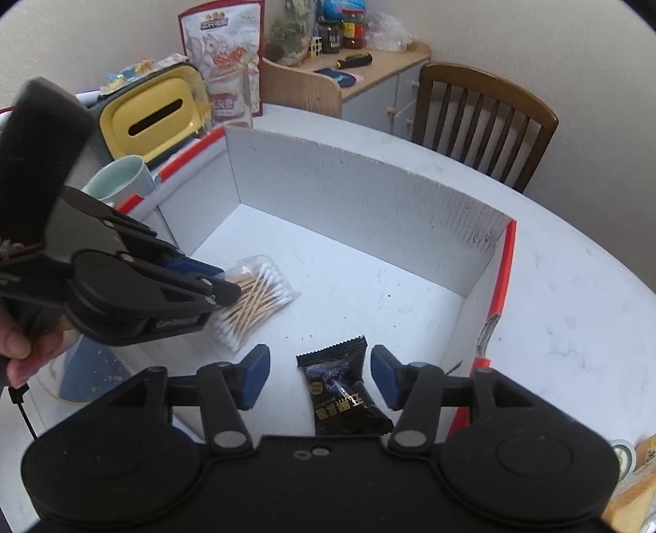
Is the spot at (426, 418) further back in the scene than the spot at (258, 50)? no
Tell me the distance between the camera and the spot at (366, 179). about 23.9 cm
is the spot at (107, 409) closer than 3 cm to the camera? no
